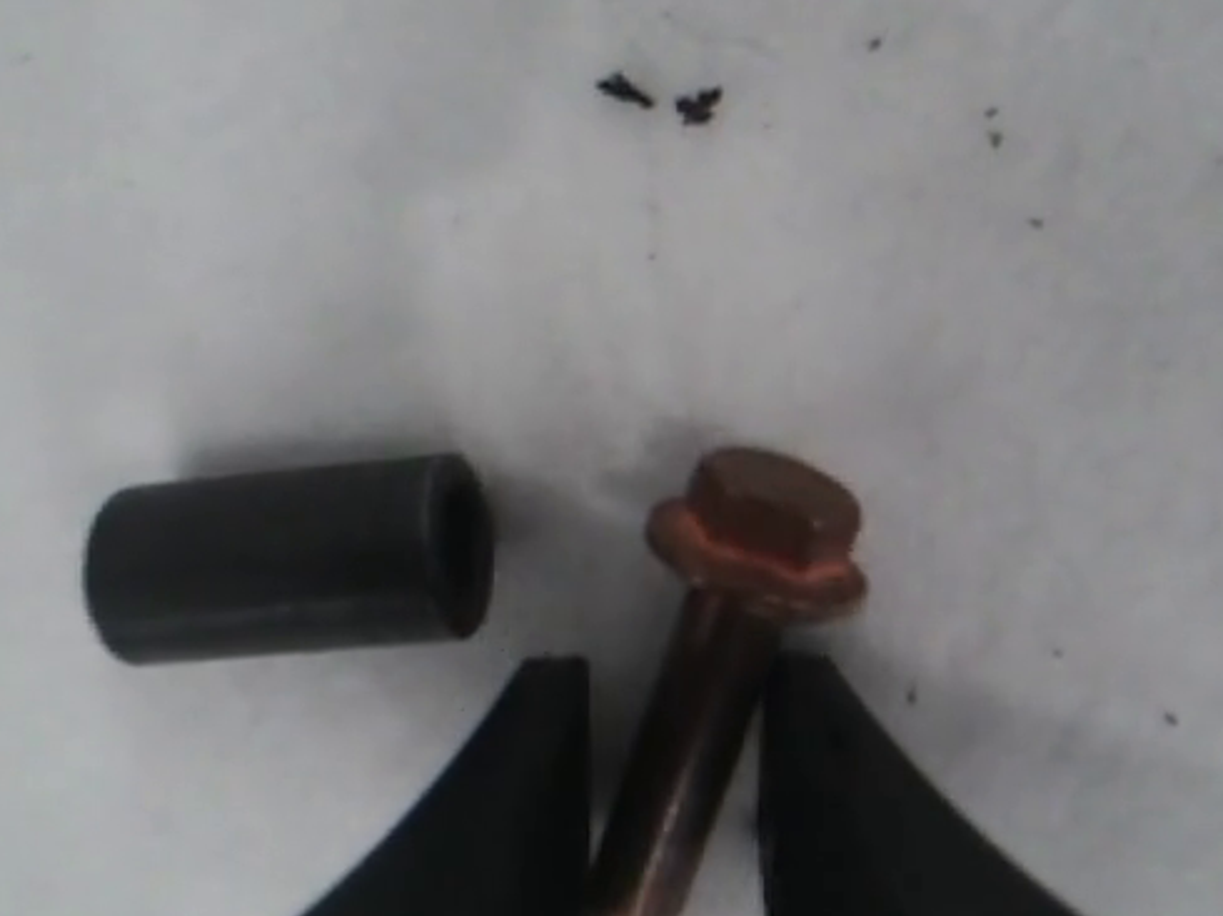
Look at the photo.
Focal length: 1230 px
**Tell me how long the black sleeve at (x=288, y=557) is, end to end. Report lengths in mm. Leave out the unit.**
36

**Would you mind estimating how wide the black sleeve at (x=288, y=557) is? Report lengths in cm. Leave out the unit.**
1.7

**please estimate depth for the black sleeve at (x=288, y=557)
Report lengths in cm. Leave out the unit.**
10.7

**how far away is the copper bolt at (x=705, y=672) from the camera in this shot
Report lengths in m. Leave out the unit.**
0.105

